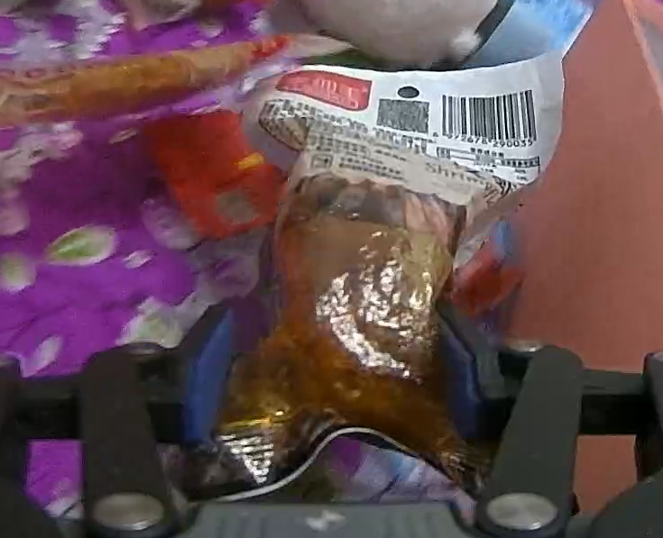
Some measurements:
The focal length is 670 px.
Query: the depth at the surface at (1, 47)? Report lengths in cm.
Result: 26.9
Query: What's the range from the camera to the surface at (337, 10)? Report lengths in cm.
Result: 34.1
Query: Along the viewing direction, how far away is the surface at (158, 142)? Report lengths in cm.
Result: 25.6
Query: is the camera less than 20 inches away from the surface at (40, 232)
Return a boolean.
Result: true
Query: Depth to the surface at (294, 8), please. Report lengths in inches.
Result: 14.6
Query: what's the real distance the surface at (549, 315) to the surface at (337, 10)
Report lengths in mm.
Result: 201
